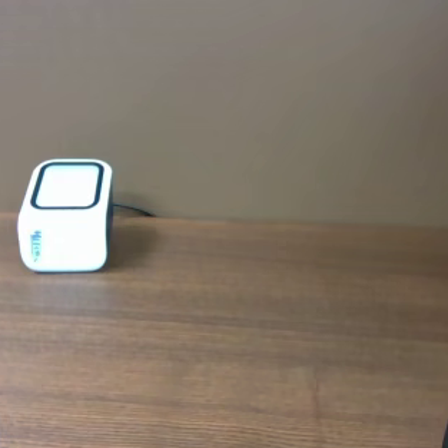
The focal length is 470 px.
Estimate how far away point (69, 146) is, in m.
0.598
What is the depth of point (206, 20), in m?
0.522
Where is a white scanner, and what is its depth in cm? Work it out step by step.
Pixel: (67, 208)
Opposite edges: (19, 215), (112, 215)
Apparent size = 112 - 19 = 93 px
True size ≈ 9.4 cm
Distance from the camera = focal length × true size / apparent size = 470 × 9.4 / 93 = 47.5 cm
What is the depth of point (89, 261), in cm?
49.2
